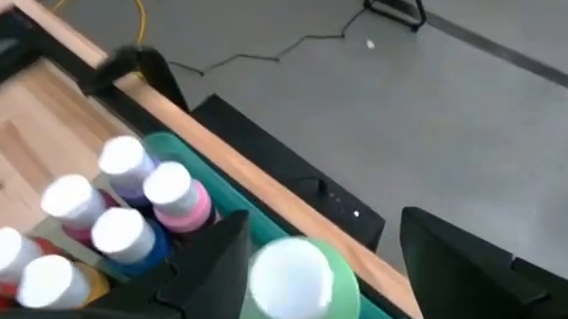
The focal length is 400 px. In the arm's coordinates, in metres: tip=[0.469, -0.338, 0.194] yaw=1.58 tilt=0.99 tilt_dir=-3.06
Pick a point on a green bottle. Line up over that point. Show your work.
Green bottle: at (302, 301)
Where the gripper would land: (338, 281)
Offset right in the image ≈ -0.012 m
Offset up in the image ≈ -0.014 m
Image right, in the arm's axes = (cos(yaw), sin(yaw)) = (cos(1.58), sin(1.58)) = (-0.009, 1.000)
Image up, in the arm's axes = (-sin(yaw), cos(yaw)) = (-1.000, -0.009)
Move = offset right × image right + offset up × image up = -0.012 × (-0.009, 1.000) + (-0.014) × (-1.000, -0.009) = (0.014, -0.012) m
Goal = tip + move = (0.469, -0.338) + (0.014, -0.012) = (0.483, -0.350) m
Distance to move = √(0.014² + (-0.012)²) = 0.018 m
Already lined up (within 0.02 m)? 0.018 < 0.02, so yes
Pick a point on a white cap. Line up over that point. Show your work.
White cap: at (52, 289)
Where the gripper would land: (338, 281)
Offset right in the image ≈ -0.142 m
Offset up in the image ≈ 0.009 m (as if seen from straight overhead; perspective puts the point's pixel below the landing spot)
Image right, in the arm's axes = (cos(yaw), sin(yaw)) = (cos(1.58), sin(1.58)) = (-0.009, 1.000)
Image up, in the arm's axes = (-sin(yaw), cos(yaw)) = (-1.000, -0.009)
Move = offset right × image right + offset up × image up = -0.142 × (-0.009, 1.000) + 0.009 × (-1.000, -0.009) = (-0.008, -0.142) m
Goal = tip + move = (0.469, -0.338) + (-0.008, -0.142) = (0.461, -0.480) m
Distance to move = √((-0.008)² + (-0.142)²) = 0.142 m
Already lined up (within 0.02 m)? 0.142 ≥ 0.02, so no
